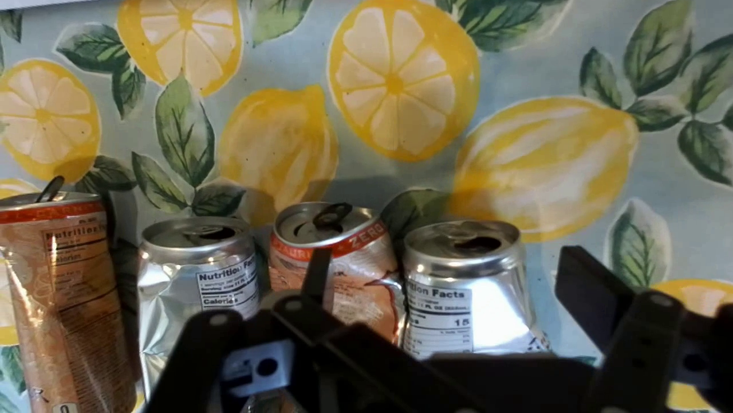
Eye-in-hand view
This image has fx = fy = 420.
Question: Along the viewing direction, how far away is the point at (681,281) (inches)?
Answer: 8.3

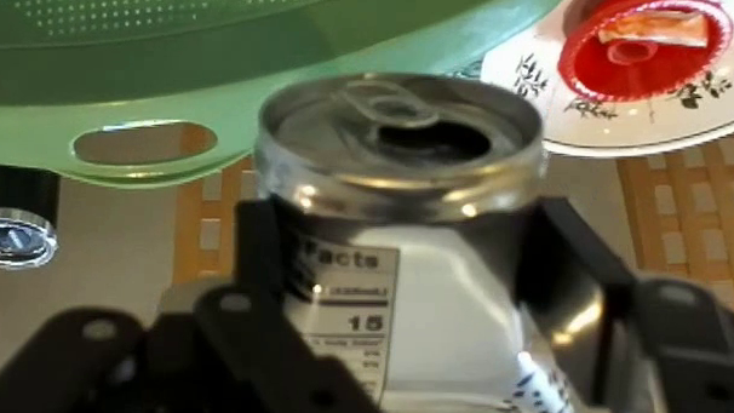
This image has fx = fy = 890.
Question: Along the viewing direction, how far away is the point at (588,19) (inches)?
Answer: 32.5

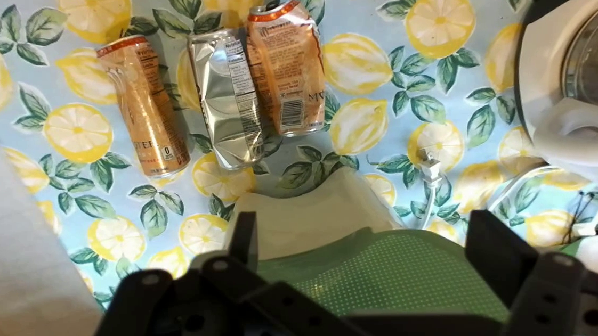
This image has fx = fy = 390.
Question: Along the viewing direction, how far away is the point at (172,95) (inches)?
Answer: 18.7

